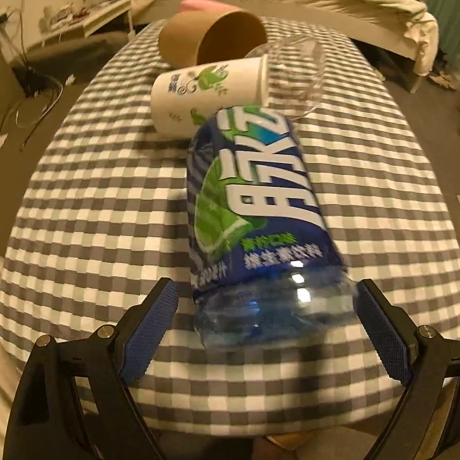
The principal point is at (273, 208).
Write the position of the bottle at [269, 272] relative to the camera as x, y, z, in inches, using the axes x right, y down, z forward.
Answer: 0.0, 0.7, 3.1
